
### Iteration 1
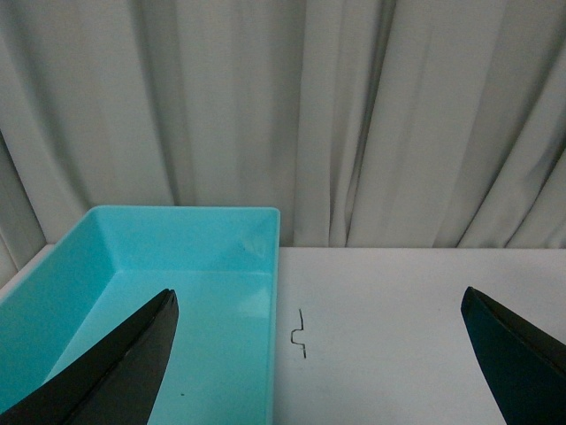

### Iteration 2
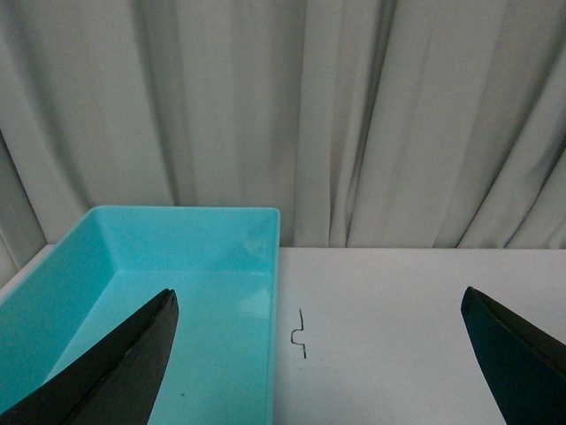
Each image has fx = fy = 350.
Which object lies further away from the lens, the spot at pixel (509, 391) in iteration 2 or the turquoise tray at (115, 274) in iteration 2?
turquoise tray at (115, 274) in iteration 2

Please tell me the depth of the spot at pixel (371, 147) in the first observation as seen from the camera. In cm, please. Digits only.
45.0

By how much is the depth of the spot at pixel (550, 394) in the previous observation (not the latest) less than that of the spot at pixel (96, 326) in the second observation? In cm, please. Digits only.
33.7

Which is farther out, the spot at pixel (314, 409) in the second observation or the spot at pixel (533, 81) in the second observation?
spot at pixel (533, 81) in the second observation

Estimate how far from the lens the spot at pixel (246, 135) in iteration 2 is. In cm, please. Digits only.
44.6

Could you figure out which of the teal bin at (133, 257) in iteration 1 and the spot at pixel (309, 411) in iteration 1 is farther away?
teal bin at (133, 257) in iteration 1

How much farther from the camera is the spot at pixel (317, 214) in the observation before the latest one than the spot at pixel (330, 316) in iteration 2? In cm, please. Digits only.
7.6

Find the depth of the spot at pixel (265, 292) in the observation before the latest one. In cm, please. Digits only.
46.0

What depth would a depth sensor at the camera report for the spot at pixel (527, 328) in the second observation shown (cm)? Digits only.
8.1

